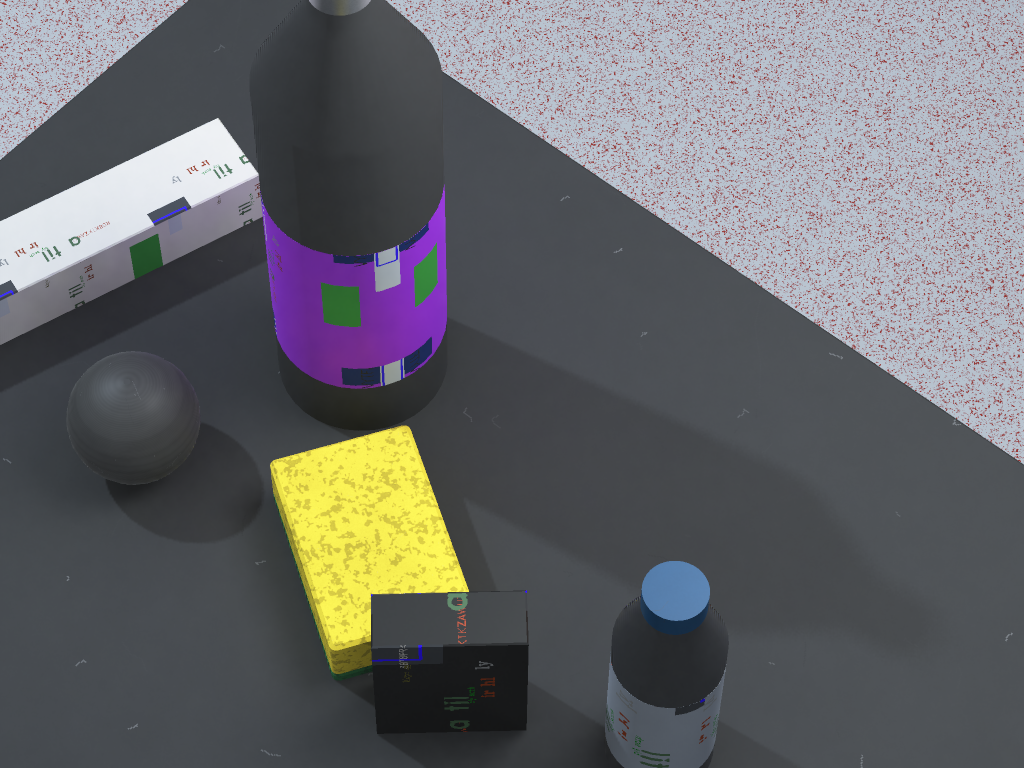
> The spot at [223, 120] or the bottle at [666, 673], which one's closer?
(a) the bottle at [666, 673]
(b) the spot at [223, 120]
(a)
> I'd like the distance from the camera to the spot at [689, 757].
(a) 1.40 m
(b) 0.77 m
(a)
> Find out if the sponge at [362, 536] is farther than 0.7 m from the camera
(a) Yes
(b) No
(a)
> Compare the depth of the spot at [39, 115] and the spot at [60, 382]. Which is farther?
(a) the spot at [39, 115]
(b) the spot at [60, 382]
(a)
> Need depth of the box at [450, 661] from the camera.
(a) 0.74 m
(b) 1.38 m
(b)
> How far is it from the bottle at [666, 673] over to the box at [450, 661]?
(a) 0.03 m
(b) 0.04 m
(c) 0.11 m
(d) 0.07 m
(c)
> Estimate the camera's range to the spot at [589, 216].
(a) 6.74 m
(b) 0.79 m
(c) 3.29 m
(d) 1.61 m
(d)
